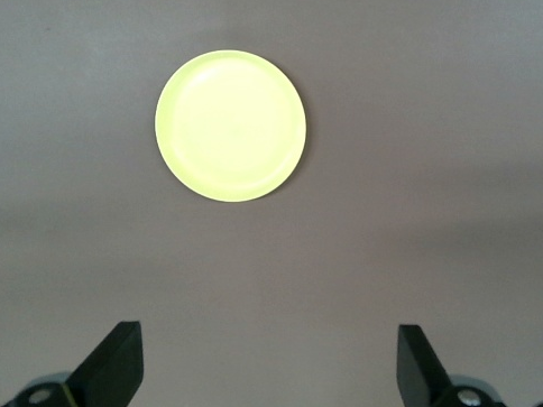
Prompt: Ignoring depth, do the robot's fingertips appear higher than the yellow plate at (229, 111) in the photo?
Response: no

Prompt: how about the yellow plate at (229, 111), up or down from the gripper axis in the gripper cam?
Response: up

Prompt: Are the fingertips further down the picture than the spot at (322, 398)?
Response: no

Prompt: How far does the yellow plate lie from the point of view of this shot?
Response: 21.3 inches

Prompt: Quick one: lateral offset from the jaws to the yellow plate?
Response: left 3.1 inches

